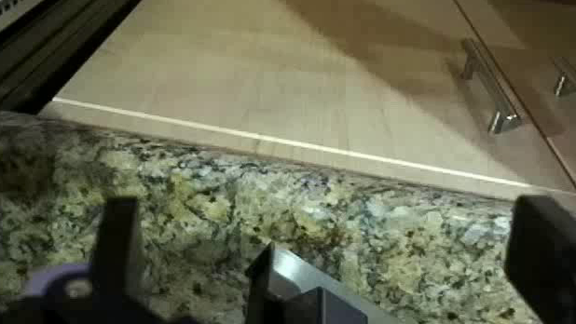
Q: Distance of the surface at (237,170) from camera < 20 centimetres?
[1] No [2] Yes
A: 1
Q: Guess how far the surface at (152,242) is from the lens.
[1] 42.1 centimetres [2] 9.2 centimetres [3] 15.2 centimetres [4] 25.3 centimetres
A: 1
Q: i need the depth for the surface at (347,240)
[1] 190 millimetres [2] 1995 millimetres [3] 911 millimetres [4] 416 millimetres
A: 4
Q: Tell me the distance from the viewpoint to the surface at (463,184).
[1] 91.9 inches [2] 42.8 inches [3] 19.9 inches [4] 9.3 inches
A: 3
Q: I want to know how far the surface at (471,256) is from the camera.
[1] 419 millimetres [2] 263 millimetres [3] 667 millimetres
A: 1
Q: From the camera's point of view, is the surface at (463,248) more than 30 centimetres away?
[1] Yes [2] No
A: 1
